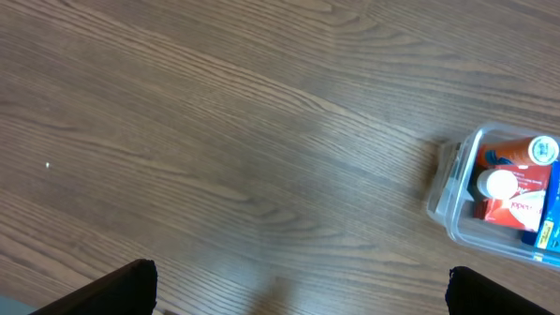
Prompt: how much do we shift the wrist sideways to center the fingers on the red box at <515, 212>
Response: right 27.1 centimeters

Prompt: The red box at <515, 212>: still ahead of the fingertips after they advance 10 centimeters in the direction they face? Write 1 for yes and 0 for no.
Response: 1

